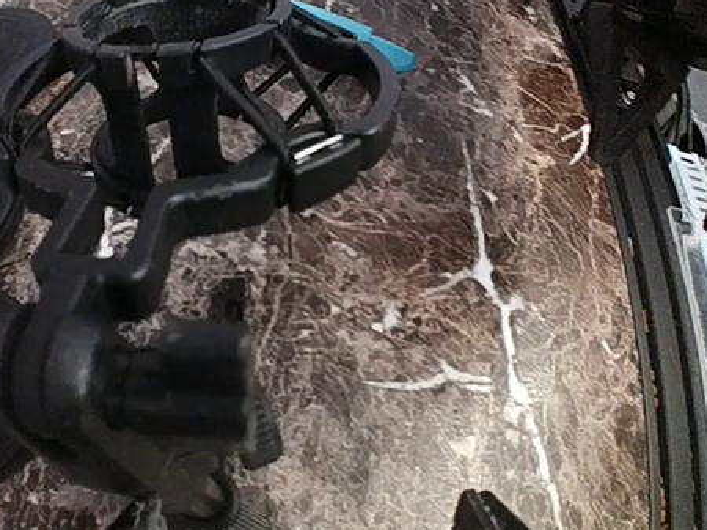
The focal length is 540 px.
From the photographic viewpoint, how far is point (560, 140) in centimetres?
38.6

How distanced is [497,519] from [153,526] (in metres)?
0.057

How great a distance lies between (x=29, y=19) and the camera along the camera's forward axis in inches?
12.45

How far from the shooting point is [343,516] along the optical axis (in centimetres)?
23.8

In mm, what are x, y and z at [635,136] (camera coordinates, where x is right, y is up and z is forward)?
(147, 64, 248)

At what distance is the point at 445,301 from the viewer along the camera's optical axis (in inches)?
11.89

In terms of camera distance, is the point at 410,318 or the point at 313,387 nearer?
the point at 313,387

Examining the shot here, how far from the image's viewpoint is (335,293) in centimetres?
29.0

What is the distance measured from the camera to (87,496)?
21.4 cm

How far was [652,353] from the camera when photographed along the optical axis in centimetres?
32.2

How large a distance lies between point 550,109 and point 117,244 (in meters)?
0.334

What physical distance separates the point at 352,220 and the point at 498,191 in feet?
0.348

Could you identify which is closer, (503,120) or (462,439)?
(462,439)

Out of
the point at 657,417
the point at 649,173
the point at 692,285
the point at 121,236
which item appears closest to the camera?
the point at 121,236

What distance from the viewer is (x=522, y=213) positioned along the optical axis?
13.56 inches

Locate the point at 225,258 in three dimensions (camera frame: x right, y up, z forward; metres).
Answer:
(-0.069, 0.003, 0.286)

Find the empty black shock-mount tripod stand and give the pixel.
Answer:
(190, 93)

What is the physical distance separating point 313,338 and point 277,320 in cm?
2.1
